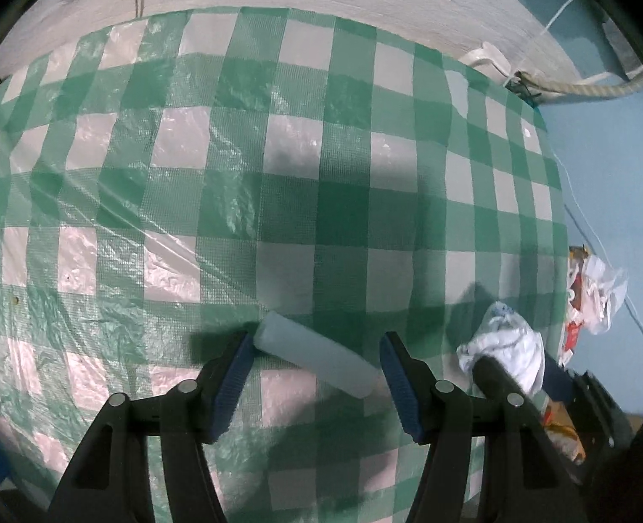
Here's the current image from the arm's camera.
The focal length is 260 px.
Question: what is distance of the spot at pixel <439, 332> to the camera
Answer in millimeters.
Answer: 155 mm.

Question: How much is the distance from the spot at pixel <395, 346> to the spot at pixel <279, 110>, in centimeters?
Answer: 13.0 cm.

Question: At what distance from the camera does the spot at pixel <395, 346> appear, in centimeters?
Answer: 9.9 cm.

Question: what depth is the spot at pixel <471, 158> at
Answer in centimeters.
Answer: 16.2 cm.

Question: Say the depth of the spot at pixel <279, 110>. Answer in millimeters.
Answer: 121 mm.

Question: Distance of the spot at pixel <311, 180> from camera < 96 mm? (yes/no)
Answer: No.

